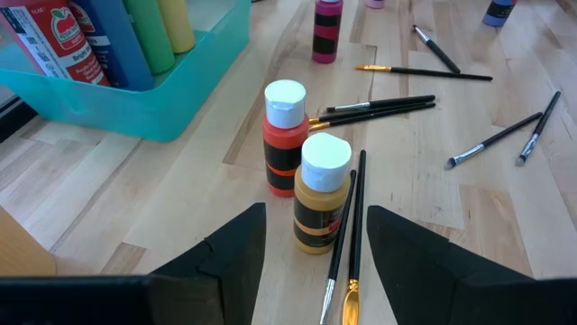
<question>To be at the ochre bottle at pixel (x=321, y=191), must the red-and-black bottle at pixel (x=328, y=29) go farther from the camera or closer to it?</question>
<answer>closer</answer>
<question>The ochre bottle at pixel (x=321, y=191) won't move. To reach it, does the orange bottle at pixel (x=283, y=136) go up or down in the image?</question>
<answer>down</answer>
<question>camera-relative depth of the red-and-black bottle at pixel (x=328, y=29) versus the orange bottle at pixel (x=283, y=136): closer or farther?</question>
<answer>farther</answer>
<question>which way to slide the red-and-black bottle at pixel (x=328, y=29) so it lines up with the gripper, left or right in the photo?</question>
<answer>left</answer>
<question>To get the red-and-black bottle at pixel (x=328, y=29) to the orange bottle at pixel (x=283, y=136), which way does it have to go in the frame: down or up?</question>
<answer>down</answer>
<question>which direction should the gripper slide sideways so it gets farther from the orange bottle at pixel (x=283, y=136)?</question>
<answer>right</answer>
